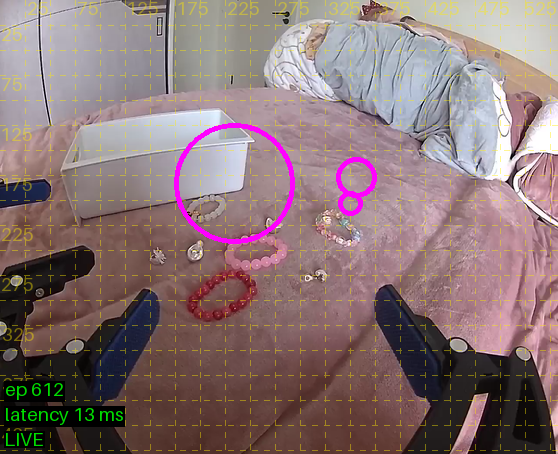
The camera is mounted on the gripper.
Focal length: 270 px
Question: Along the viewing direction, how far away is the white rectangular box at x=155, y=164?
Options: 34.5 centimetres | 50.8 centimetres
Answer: 34.5 centimetres

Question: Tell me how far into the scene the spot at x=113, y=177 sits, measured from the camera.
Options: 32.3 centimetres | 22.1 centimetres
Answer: 32.3 centimetres

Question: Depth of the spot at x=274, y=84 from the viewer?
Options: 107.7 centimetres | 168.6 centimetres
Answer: 107.7 centimetres

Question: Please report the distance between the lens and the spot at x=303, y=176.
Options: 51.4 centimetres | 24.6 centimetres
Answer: 51.4 centimetres

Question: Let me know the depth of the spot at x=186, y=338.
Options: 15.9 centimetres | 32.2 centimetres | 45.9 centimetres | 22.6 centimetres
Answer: 22.6 centimetres

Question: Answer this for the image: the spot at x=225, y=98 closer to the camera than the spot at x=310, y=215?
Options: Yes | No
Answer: No

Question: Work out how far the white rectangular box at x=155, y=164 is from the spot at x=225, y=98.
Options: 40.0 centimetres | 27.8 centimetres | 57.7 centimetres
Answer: 57.7 centimetres

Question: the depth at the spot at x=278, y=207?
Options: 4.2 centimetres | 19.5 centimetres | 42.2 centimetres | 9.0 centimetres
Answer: 42.2 centimetres

